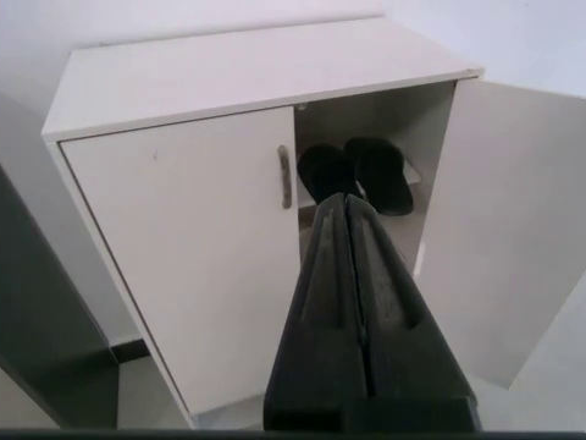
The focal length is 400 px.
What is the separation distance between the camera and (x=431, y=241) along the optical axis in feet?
2.143

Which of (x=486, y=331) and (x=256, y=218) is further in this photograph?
(x=486, y=331)

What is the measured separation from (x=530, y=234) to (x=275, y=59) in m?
0.421

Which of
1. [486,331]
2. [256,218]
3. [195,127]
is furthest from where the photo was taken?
[486,331]

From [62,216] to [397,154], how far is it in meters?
0.597

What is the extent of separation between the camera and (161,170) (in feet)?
1.453

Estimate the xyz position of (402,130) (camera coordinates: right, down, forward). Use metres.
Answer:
(0.184, -0.151, 0.677)

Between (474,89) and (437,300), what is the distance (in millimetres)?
385

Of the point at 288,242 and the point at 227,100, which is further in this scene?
the point at 288,242

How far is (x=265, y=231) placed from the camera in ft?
1.781

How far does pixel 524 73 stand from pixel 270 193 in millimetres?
709

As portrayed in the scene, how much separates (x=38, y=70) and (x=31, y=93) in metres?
0.038

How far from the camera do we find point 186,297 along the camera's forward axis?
57.6 cm

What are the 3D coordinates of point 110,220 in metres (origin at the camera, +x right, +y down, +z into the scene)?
(-0.203, 0.001, 0.463)

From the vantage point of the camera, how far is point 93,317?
2.998 ft

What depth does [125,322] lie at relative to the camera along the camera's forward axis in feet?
3.136

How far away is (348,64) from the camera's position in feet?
1.640

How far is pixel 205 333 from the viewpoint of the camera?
0.641 metres

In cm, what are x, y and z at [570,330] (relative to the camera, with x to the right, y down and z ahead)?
(75.5, 30.1, 106.3)

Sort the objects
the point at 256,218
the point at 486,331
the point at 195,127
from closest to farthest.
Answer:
the point at 195,127 → the point at 256,218 → the point at 486,331

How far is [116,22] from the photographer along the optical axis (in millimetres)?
586

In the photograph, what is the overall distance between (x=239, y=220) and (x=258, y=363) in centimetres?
34.6

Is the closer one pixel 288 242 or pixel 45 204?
pixel 288 242
